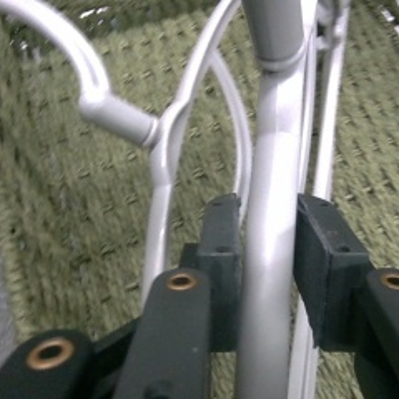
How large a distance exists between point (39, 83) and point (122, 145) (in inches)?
2.82

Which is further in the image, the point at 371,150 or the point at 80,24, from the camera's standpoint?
the point at 80,24

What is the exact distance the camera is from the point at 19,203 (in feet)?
0.503

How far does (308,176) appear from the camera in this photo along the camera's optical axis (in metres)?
0.212

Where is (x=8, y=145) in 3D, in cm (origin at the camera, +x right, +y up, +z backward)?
(-8.1, 2.3, -16.3)

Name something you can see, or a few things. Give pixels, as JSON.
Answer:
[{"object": "hanger bar", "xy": [268, 167]}]

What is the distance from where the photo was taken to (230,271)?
76 mm

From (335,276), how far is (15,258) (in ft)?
0.355

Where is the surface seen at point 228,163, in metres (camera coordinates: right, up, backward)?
(0.018, 0.021, -0.215)

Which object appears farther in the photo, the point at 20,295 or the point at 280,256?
the point at 20,295

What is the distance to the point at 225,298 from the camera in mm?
77

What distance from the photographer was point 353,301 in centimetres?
7.3

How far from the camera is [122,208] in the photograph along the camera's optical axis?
0.208 m

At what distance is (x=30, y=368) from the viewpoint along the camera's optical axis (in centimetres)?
5.7

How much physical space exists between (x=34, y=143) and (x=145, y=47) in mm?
99

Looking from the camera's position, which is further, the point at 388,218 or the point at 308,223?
the point at 388,218

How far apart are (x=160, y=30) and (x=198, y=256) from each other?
220mm

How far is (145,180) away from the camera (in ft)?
0.701
